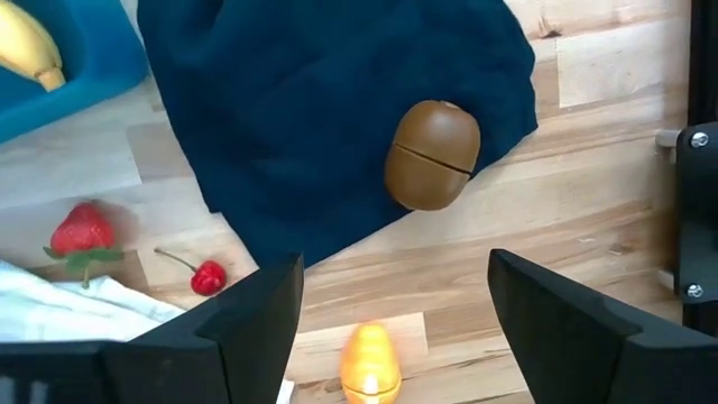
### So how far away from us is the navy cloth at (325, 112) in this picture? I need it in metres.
0.231 m.

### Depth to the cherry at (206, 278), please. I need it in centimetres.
24.6 cm.

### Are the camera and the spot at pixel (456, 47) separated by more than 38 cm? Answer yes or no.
No.

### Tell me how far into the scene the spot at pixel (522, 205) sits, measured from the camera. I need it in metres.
0.261 m.

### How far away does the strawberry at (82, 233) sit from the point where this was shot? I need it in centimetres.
22.6 cm.

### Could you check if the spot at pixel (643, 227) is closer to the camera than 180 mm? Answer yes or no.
No.

